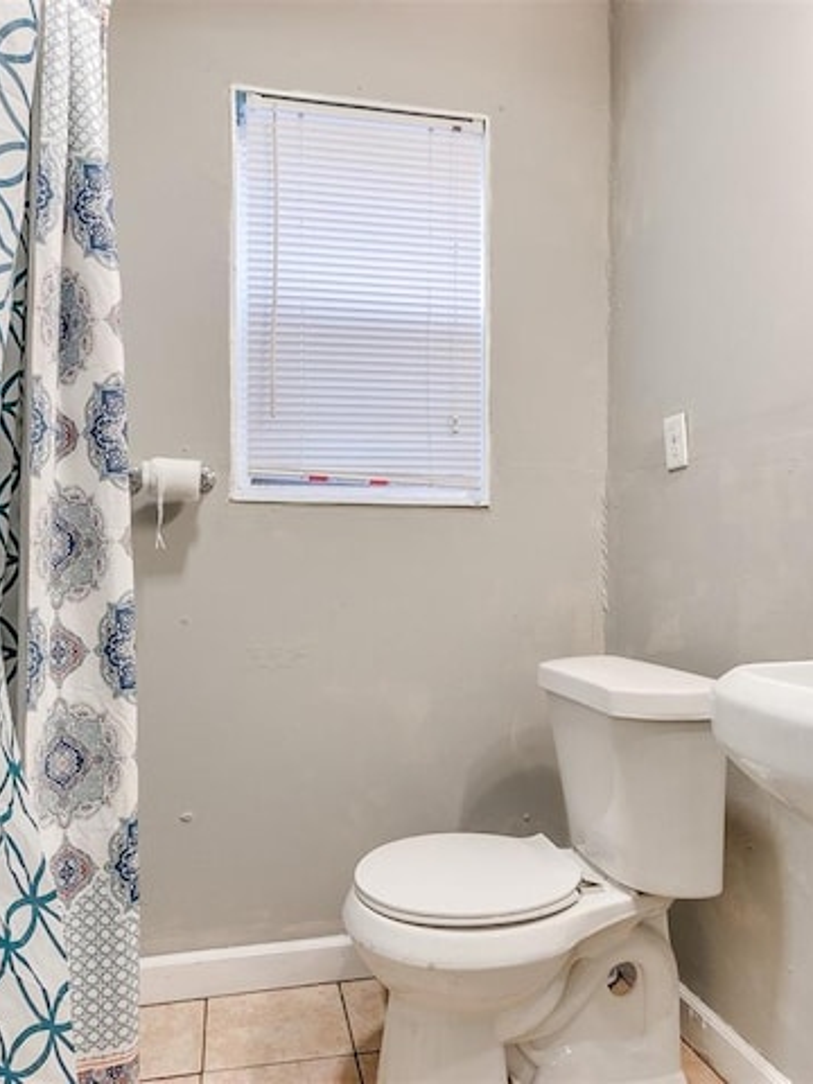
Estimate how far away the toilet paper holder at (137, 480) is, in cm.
143.1
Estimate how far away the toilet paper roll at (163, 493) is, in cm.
139.8
